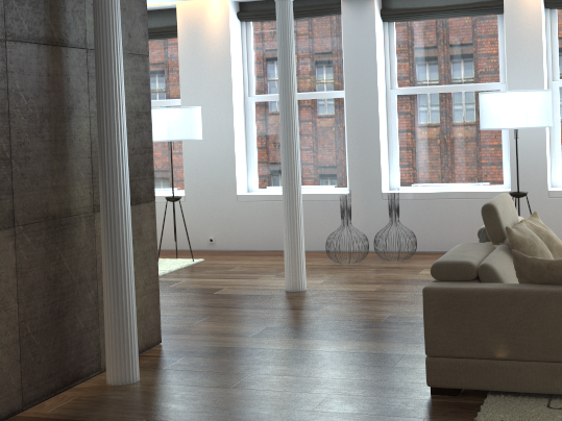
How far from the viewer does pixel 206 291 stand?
28.1 feet

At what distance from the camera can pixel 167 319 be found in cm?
739

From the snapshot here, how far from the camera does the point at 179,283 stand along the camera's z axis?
9016 mm

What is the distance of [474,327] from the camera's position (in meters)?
4.90

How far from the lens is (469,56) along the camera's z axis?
33.6 ft

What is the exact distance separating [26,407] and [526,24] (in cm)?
671

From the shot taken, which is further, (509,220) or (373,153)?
(373,153)

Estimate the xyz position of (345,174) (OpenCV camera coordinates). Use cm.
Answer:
(77, -43, 1090)

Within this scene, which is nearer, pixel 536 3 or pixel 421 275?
pixel 421 275

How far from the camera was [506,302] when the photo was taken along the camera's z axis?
483 cm

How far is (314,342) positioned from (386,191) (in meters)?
4.44

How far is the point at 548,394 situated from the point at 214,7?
727 cm

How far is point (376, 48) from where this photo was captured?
10.3 meters

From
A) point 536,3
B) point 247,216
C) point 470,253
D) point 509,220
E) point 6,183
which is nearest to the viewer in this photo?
point 6,183

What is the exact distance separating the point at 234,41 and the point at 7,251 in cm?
645

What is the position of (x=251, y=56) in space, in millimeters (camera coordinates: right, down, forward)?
(-356, -1878, 11213)

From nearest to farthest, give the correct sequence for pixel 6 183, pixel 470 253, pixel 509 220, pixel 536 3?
pixel 6 183, pixel 470 253, pixel 509 220, pixel 536 3

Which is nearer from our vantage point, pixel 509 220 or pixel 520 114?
pixel 509 220

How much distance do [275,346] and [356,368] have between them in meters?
0.82

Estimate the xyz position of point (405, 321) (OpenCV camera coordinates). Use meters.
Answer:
(0.92, 0.82, 6.88)

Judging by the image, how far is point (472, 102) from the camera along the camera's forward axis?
10.3m

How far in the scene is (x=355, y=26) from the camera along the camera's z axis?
10329mm

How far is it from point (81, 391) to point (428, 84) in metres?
6.23
